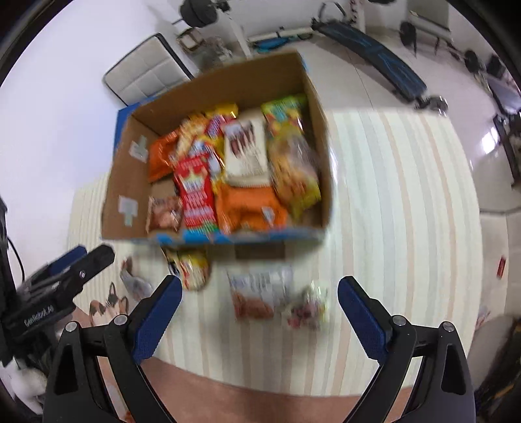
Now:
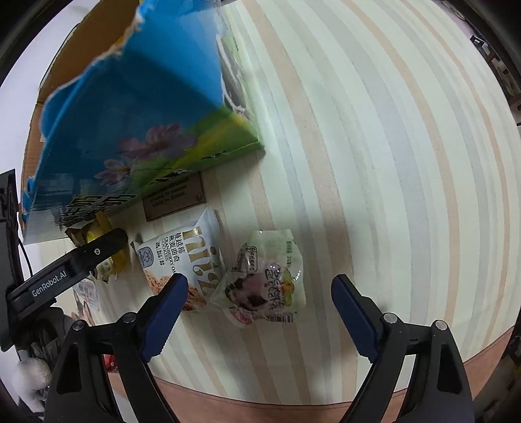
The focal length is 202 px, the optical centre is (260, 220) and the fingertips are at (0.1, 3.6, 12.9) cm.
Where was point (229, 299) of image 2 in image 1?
[293, 313]
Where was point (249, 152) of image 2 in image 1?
[315, 243]
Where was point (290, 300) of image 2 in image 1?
[322, 316]
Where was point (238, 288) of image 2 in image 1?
[299, 308]
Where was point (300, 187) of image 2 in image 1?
[335, 266]
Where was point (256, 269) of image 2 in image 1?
[310, 300]
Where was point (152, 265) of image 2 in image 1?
[243, 289]
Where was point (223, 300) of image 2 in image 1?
[288, 314]
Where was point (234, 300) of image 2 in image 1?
[296, 314]
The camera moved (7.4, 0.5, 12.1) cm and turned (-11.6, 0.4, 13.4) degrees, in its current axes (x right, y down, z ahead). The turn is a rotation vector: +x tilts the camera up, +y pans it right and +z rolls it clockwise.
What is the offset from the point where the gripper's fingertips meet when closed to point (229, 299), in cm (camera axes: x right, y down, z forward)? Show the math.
Same point in image 1: (293, 313)
Lens distortion: too large to triangulate
Estimated depth ~ 12.3 cm
Right of the camera ~ -2.0 cm
Down from the camera ~ 5.1 cm
From the fingertips = (right, down, depth) - fingertips = (-2.0, 5.1, 12.3) - (0.1, 3.6, 12.9) = (-2.1, 1.5, -0.6) cm
Between the fingers? maybe
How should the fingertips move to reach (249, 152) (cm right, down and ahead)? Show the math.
Same point in image 1: (315, 243)
Lens distortion: small
With the camera's turn undone = (315, 243) rotated by (11.6, -0.4, -13.4) degrees = (313, 189)
Shift in x = 313 - 249 = 64 px
Pixels from centre = 313 - 260 = 53 px
Depth = (focal length * move right - pixels from centre * move ahead) / shift = (202 * 7.4 - 53 * 12.1) / 64 = (1494.8 - 641.3) / 64 = 853.5 / 64 = 13.3 cm
Right of the camera = (x - centre x) * depth / focal length = (249 - 260) * 13.3 / 202 = -0.7 cm
Down from the camera = (y - centre y) * depth / focal length = (152 - 220) * 13.3 / 202 = -4.5 cm
From the fingertips = (right, down, depth) - fingertips = (-0.7, -4.5, 13.3) - (0.1, 3.6, 12.9) = (-0.8, -8.1, 0.4) cm
Between the fingers? no
